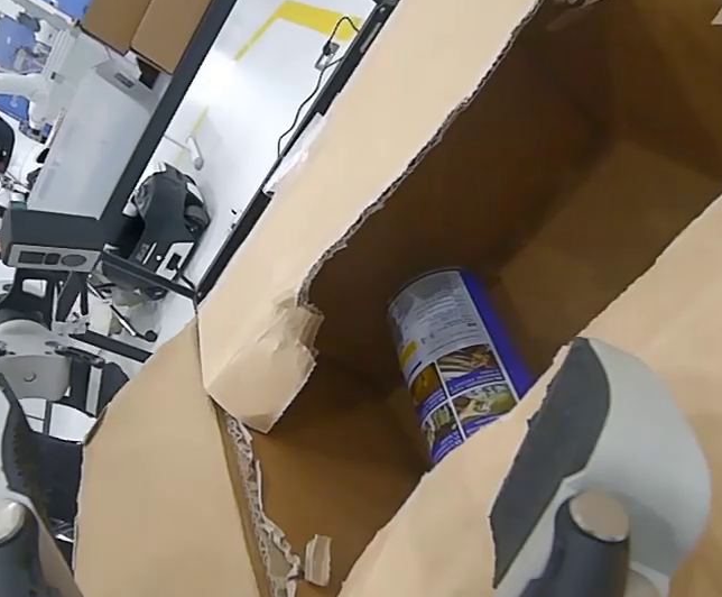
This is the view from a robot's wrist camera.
Input: How much more distant from the viewpoint is the spot at pixel <117, 386> than the spot at pixel <407, 468>?
Output: 57 millimeters.
Input: Tell me how far into the scene the spot at pixel <554, 352> sits, measured from the camera.
Output: 317 millimeters.
Input: Is distance camera to the spot at pixel <429, 383> smaller than 130 millimeters? (yes/no)
Output: No.
Input: Depth of the spot at pixel <369, 265> from the viewer?
Output: 342 millimeters.
Input: what depth is the spot at pixel <667, 155> at
Output: 302 millimeters.
Input: What depth does the camera see the spot at pixel <523, 15> at?
Output: 190 millimeters.
